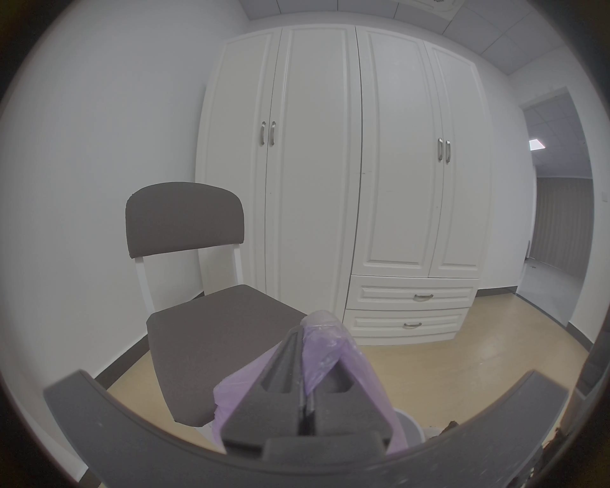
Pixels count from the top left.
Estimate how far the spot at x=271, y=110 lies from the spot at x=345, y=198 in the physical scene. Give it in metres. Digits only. 0.517
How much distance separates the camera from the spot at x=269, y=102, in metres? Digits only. 0.588
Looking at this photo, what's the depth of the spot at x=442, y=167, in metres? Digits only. 0.561
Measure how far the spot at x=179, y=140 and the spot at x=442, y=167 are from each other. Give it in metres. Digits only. 1.409
